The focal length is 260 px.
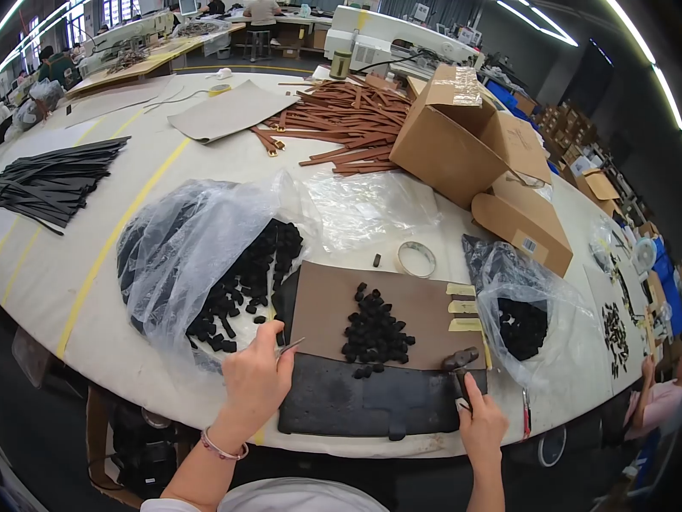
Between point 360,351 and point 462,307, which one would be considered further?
point 462,307

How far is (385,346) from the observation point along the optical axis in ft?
1.224

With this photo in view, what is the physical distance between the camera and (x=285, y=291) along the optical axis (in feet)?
1.302

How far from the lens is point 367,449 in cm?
30.4

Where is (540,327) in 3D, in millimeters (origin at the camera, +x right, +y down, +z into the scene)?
(501, 175, 499)

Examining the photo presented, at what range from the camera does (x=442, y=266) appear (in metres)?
0.512

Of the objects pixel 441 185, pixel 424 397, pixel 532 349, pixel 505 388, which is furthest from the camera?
pixel 441 185

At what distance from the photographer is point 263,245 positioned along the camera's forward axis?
430 millimetres

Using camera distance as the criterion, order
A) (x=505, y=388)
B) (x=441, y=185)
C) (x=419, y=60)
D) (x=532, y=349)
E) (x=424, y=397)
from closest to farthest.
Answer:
(x=424, y=397) → (x=505, y=388) → (x=532, y=349) → (x=441, y=185) → (x=419, y=60)

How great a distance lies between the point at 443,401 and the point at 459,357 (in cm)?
7.7

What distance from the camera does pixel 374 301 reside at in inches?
16.32

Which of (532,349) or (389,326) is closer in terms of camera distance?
(389,326)

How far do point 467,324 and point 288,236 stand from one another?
0.365m

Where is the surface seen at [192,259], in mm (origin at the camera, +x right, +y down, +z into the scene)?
(-180, 5, 284)

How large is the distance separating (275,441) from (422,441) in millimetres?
224

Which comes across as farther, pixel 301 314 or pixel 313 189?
pixel 313 189

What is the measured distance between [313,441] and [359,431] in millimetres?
65

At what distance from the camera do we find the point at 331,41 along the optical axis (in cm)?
108.4

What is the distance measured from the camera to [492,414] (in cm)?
27.6

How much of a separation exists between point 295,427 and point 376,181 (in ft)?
1.767

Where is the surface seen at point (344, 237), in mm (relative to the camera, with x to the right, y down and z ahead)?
(6, -33, 483)

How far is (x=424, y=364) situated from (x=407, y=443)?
5.19 inches

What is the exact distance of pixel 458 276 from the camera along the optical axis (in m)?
0.520
